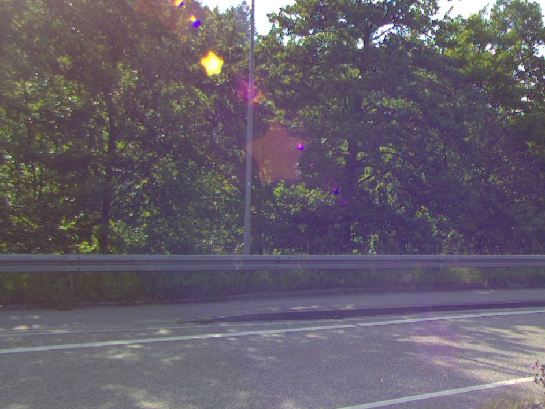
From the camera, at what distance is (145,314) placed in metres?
10.1

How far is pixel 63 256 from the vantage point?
36.6 ft

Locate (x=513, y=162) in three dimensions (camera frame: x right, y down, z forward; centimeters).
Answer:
(967, -168, 2178)

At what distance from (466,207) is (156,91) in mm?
11554

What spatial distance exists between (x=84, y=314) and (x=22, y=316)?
0.88 m

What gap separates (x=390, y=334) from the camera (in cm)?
791

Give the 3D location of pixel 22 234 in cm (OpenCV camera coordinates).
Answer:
(-499, 61, 1266)

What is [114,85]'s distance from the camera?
1333 centimetres

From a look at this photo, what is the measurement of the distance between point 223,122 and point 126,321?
6.54 m

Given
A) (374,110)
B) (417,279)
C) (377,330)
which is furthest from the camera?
(374,110)

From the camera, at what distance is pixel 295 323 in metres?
9.11

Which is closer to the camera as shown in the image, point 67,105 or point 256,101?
point 67,105

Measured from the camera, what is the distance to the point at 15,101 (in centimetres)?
1250

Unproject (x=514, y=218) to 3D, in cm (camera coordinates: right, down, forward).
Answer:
(897, 48, 2002)

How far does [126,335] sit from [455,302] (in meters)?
6.51

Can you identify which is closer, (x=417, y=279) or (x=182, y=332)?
(x=182, y=332)

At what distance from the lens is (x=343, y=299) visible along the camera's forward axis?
10953mm

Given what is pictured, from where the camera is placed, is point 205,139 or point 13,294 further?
point 205,139

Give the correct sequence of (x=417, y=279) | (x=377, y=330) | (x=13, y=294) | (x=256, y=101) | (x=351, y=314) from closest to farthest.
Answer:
(x=377, y=330), (x=351, y=314), (x=13, y=294), (x=417, y=279), (x=256, y=101)

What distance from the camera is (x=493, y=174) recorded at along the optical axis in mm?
22020

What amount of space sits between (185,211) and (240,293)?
4.21 metres

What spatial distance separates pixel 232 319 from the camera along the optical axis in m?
9.59

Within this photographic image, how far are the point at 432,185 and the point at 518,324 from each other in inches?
386
